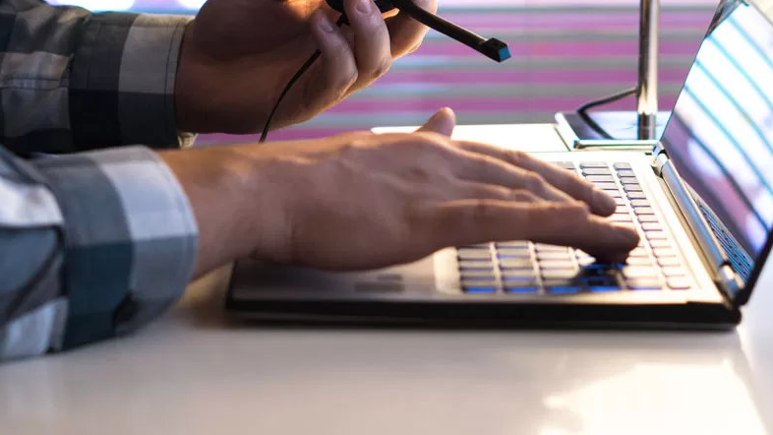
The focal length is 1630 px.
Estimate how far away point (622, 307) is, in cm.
78.1
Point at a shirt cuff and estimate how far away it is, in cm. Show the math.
Pixel: (120, 240)
Edge pixels: (118, 150), (120, 332)
Apparent size = √((120 − 118)² + (332 − 150)²) = 182 px
Real size ≈ 8.6 cm
Distance = focal length × real size ÷ apparent size = 1630 × 8.6 ÷ 182 = 77.0 cm
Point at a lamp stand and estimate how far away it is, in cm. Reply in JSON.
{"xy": [645, 83], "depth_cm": 124.6}
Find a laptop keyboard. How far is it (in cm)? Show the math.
Pixel: (578, 264)
Edge pixels: (459, 279), (666, 234)
Apparent size = √((666 − 459)² + (279 − 234)²) = 212 px
Real size ≈ 10.7 cm
Distance = focal length × real size ÷ apparent size = 1630 × 10.7 ÷ 212 = 82.3 cm
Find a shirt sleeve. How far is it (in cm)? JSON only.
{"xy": [44, 73], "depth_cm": 108.1}
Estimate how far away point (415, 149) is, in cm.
82.5
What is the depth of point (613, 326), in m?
0.784
